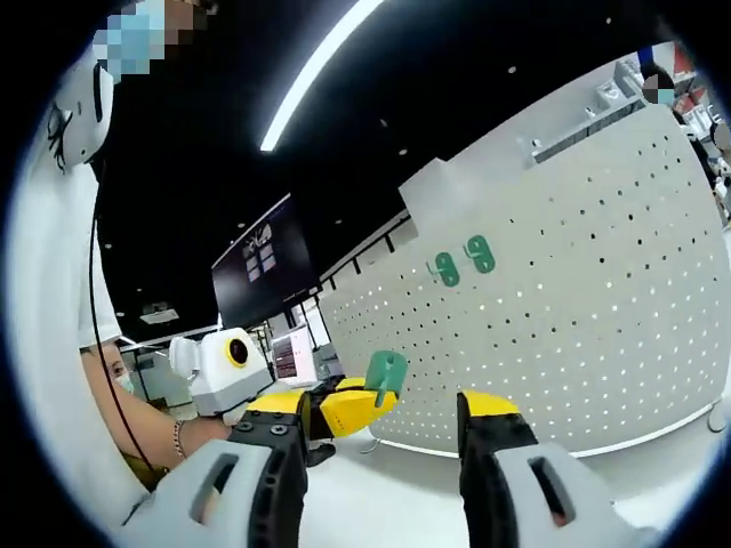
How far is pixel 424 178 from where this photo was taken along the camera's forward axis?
2.848m

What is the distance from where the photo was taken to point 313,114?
191.3cm

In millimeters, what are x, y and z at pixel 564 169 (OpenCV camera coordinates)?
(190, -113, 174)

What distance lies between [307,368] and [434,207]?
8.274 ft

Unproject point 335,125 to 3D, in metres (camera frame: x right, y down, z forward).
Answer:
(-0.460, -1.617, 2.115)

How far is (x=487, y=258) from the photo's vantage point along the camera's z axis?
260 mm

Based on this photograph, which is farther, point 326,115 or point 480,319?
point 326,115

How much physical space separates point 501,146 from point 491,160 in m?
0.218

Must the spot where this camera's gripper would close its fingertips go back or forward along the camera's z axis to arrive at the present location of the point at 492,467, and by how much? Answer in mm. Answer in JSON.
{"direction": "back", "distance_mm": 78}

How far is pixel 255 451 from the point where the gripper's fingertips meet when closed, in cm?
8.9

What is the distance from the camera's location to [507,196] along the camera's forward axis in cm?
22.8

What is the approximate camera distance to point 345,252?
468.3cm

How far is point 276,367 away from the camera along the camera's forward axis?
0.927 meters

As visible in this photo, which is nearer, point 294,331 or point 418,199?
point 294,331

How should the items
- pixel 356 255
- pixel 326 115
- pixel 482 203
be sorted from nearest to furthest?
pixel 482 203
pixel 326 115
pixel 356 255

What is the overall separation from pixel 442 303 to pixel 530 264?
0.423 ft

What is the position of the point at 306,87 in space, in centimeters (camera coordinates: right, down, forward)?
(-49.3, -131.0, 119.7)

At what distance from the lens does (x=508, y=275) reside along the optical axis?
24.4 centimetres

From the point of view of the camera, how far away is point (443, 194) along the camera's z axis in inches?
106.02

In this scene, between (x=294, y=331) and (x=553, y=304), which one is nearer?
(x=553, y=304)

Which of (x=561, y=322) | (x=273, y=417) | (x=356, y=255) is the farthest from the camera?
(x=356, y=255)

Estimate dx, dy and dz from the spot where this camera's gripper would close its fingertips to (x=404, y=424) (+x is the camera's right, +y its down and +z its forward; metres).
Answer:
(0.039, 0.226, 0.282)

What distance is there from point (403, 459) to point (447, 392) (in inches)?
7.97

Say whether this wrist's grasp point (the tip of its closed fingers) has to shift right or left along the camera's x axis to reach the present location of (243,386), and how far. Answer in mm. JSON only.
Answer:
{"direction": "left", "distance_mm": 126}

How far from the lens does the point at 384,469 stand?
364 mm

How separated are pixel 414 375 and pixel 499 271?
0.222 metres

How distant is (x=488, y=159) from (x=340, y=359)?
275.0cm
